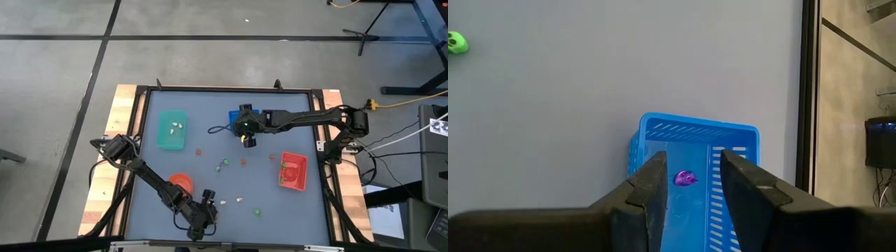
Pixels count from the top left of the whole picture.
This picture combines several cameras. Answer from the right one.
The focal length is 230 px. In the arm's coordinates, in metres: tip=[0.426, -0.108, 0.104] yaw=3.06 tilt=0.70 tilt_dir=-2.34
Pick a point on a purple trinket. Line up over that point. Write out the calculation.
Purple trinket: at (686, 177)
Where the gripper would land: (628, 163)
Error right in the image ≈ 0.056 m
Error up in the image ≈ -0.014 m
Image right, in the arm's axes = (cos(yaw), sin(yaw)) = (cos(3.06), sin(3.06)) = (-0.997, 0.082)
Image up, in the arm's axes = (-sin(yaw), cos(yaw)) = (-0.082, -0.997)
Move = error right × image right + error up × image up = 0.056 × (-0.997, 0.082) + (-0.014) × (-0.082, -0.997) = (-0.055, 0.019) m
Goal = tip + move = (0.426, -0.108) + (-0.055, 0.019) = (0.371, -0.089) m
Distance to move = √((-0.055)² + 0.019²) = 0.058 m
Lined up before moving (within 0.02 m)? 0.058 ≥ 0.02, so no
